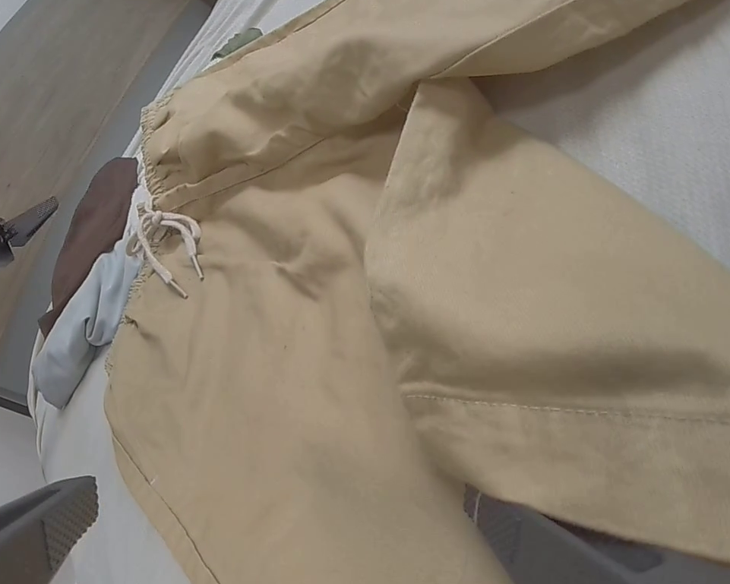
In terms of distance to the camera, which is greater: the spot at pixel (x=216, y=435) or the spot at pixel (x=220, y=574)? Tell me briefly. It would be the spot at pixel (x=216, y=435).
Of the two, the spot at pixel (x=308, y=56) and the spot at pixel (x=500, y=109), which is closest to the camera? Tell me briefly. The spot at pixel (x=500, y=109) is closer.
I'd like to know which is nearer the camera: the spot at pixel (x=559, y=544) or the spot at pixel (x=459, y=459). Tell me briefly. Closer: the spot at pixel (x=559, y=544)
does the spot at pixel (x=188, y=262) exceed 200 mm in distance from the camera Yes.
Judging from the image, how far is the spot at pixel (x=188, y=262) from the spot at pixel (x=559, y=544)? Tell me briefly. About 298 mm, straight-line.
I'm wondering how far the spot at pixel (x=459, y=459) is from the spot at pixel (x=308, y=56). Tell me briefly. It's about 189 mm.
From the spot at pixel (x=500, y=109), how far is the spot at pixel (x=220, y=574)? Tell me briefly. Around 229 mm, point to point.
